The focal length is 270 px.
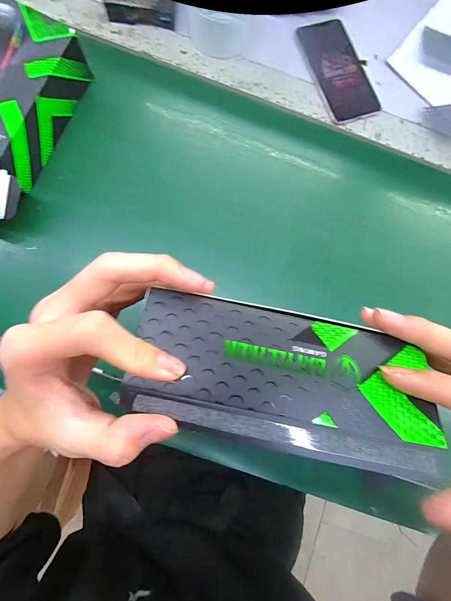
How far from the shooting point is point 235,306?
15.1 centimetres

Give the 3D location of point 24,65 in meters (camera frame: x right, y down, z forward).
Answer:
(-0.215, -0.251, 0.292)

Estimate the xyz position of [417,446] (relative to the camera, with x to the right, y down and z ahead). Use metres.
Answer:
(0.091, 0.069, 0.129)

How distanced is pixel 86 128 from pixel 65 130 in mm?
25

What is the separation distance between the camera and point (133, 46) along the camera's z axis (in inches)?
14.37

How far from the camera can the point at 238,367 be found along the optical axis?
139mm

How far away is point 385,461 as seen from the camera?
0.127 meters

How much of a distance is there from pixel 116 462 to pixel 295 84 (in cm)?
47.3

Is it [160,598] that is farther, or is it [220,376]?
[160,598]

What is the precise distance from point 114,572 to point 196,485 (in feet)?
0.442

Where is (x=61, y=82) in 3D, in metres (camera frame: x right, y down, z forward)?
(-0.188, -0.251, 0.314)

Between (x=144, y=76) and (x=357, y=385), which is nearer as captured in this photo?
(x=357, y=385)

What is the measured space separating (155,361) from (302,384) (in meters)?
0.074

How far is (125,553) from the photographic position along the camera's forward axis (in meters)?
0.317

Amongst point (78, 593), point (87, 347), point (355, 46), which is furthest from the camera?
point (355, 46)

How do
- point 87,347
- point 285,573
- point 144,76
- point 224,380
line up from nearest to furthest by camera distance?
point 87,347, point 224,380, point 285,573, point 144,76

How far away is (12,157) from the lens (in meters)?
0.292

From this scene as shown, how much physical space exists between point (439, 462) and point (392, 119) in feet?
1.426

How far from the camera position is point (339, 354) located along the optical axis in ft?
0.480

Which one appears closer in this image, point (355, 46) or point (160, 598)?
point (160, 598)

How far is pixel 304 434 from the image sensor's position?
0.132m

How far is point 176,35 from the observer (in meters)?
0.371

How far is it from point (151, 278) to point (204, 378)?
0.057 m
